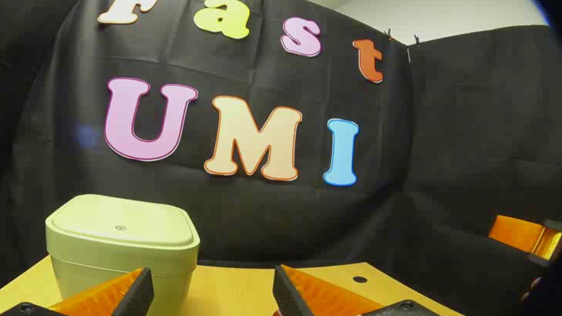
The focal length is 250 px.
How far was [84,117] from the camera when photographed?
0.580 meters

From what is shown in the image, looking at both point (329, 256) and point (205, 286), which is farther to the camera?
point (329, 256)

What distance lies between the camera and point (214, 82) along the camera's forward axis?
76.3 centimetres

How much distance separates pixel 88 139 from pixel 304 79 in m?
0.813

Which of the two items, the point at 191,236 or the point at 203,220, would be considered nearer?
the point at 191,236

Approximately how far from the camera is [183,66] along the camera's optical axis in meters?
0.713

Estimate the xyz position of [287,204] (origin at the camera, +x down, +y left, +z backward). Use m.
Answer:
(0.189, -0.027, -0.866)

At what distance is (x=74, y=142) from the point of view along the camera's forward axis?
57.1 centimetres

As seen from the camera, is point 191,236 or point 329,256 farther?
point 329,256

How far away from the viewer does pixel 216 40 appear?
2.523 ft

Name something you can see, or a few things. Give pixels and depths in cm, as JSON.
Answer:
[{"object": "garbage bin", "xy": [122, 268], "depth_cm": 19.6}]

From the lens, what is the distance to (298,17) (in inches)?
35.53

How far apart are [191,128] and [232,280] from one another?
55.3 centimetres

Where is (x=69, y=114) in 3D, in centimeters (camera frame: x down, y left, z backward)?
(-16.3, 67.3, -55.9)

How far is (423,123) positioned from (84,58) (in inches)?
55.53

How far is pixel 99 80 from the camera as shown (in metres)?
0.594

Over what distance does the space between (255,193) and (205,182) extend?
0.585 feet

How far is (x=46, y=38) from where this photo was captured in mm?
440
